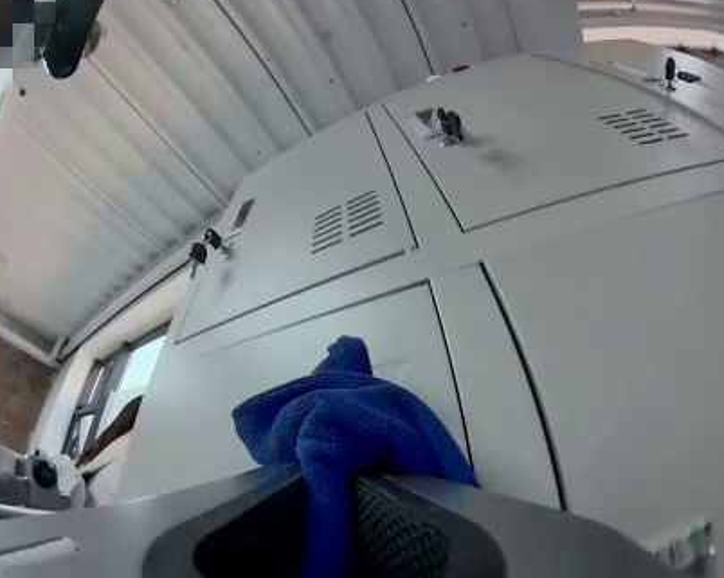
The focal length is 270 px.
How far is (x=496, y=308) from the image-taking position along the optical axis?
13.0cm

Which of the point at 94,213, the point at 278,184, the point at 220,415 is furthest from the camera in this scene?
the point at 94,213

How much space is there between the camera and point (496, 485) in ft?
0.27

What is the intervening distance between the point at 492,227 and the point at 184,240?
2054 millimetres

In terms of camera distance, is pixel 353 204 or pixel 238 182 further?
pixel 238 182

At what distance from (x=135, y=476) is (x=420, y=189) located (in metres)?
0.35

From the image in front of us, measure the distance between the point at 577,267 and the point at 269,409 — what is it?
0.543ft

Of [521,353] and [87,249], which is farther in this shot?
[87,249]

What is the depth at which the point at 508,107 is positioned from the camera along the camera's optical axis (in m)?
0.27

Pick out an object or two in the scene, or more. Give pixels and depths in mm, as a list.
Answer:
- door [278, 370]: 164 mm
- cloth [341, 424]: 92 mm

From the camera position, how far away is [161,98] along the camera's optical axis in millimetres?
1116

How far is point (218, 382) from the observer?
0.592 feet

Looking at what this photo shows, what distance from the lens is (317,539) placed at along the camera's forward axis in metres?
0.07

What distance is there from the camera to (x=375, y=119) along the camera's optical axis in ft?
1.33

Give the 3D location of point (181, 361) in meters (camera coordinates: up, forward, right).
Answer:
(-0.067, 0.222, -0.174)

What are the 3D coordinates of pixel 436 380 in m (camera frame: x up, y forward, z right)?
(-0.042, 0.120, 0.035)

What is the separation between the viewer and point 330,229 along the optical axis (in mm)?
244

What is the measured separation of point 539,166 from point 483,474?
0.21 metres
